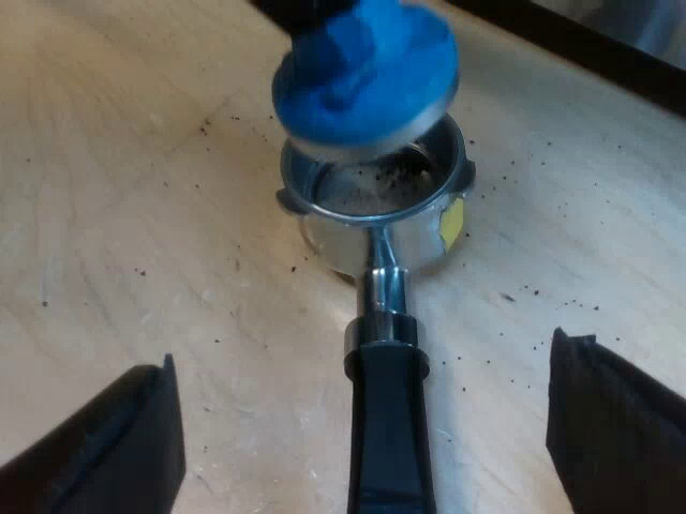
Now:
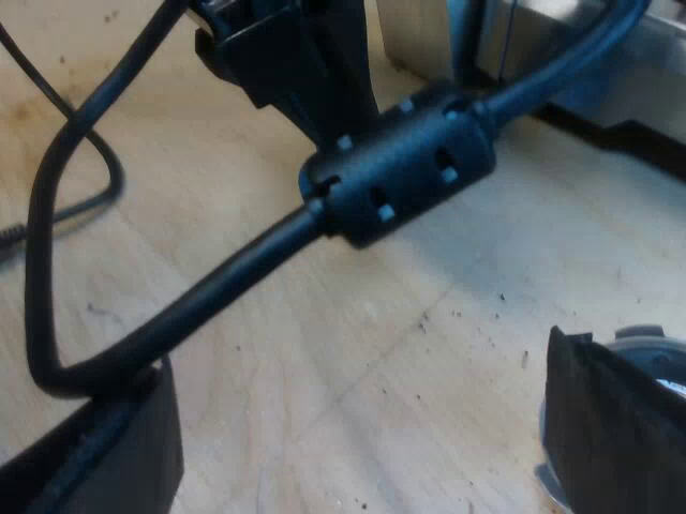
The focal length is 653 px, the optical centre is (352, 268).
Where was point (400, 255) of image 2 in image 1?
[186, 73]
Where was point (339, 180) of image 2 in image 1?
moved
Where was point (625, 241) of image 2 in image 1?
hidden
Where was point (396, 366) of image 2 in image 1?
[177, 164]
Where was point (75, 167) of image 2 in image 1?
out of view
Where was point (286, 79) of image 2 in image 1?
moved
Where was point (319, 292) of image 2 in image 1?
[107, 109]
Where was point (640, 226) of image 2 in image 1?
hidden
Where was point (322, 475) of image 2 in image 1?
[104, 255]
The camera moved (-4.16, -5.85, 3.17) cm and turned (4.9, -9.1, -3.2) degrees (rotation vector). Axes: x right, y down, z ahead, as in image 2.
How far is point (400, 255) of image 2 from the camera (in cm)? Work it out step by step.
In image 1: (186, 73)
Lens distortion: small
With the camera's turn undone = (186, 73) rotated by (-4.9, 9.1, 3.2) degrees = (304, 131)
Parallax in y = 131 - 255 = -124 px
Pixels from centre = 131 - 268 = -137 px
Depth = (focal length * move down - pixels from centre * move ahead) / parallax = (653 * (-5.85) - (-137) * 3.17) / (-124) = (-3820.05 - (-434.29)) / (-124) = -3385.76 / (-124) = 27.3 cm
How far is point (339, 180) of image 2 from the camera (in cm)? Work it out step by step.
In image 1: it moved, so can't triangulate
Estimated depth ~ 11.0 cm
